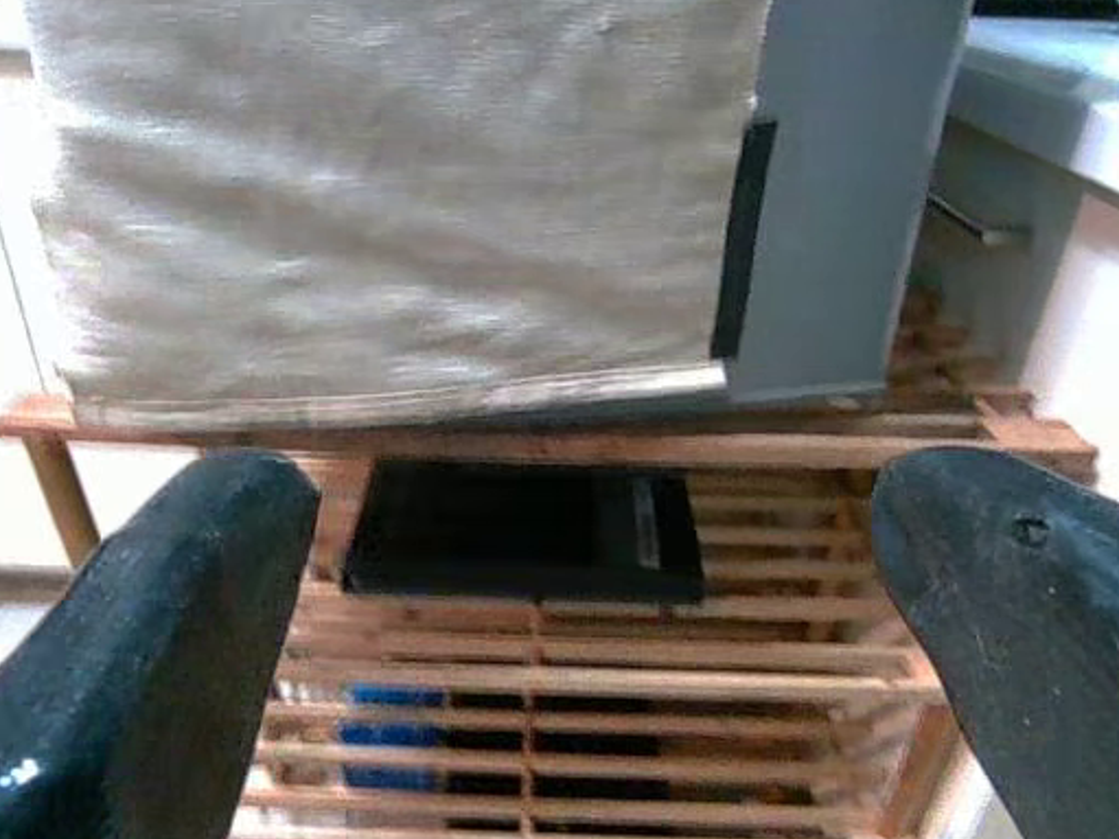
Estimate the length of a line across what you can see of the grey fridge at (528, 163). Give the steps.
True span ≈ 38.6 cm
Edges: (53, 163), (929, 163)
Span in the image = 929 - 53 = 876 px
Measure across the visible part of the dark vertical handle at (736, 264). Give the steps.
True span ≈ 11.2 cm
Edges: (722, 357), (760, 121)
Span in the image = sqrt((760 - 722)^2 + (357 - 121)^2) = 239 px
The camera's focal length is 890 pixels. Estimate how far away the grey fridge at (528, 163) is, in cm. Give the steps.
Distance from the camera = focal length * true span / span in the image = 890 * 38.6 / 876 = 39.2 cm
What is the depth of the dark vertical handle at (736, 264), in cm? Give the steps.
Distance from the camera = focal length * true span / span in the image = 890 * 11.2 / 239 = 41.7 cm
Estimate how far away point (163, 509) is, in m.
0.08
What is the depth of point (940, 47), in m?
0.38
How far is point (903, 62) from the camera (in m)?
0.38
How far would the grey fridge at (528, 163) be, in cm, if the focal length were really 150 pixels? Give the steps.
Distance from the camera = focal length * true span / span in the image = 150 * 38.6 / 876 = 6.6 cm
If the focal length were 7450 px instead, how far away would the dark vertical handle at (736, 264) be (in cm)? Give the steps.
Distance from the camera = focal length * true span / span in the image = 7450 * 11.2 / 239 = 349.1 cm
